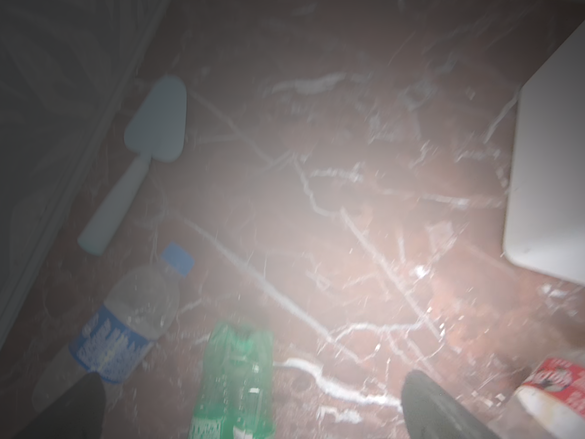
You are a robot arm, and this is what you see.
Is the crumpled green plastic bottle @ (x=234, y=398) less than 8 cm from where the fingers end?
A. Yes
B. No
B
